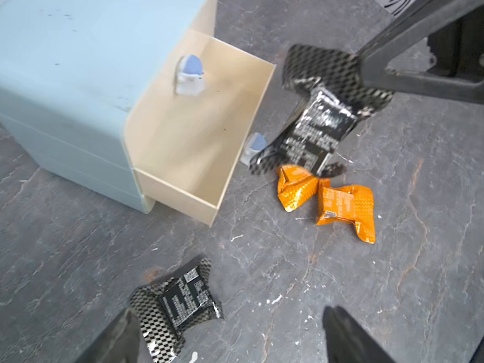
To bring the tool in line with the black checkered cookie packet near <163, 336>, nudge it left.
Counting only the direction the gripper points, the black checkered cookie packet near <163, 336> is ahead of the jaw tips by 9.8 cm.
